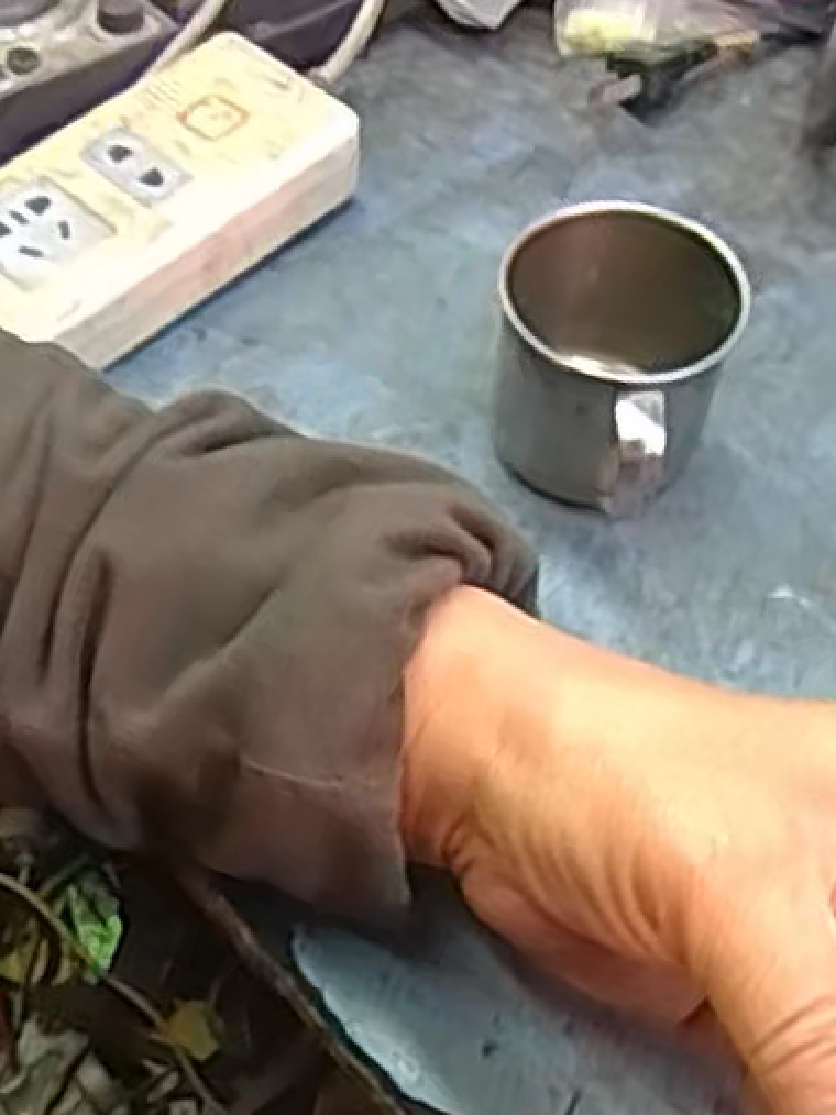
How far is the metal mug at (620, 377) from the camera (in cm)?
43.3
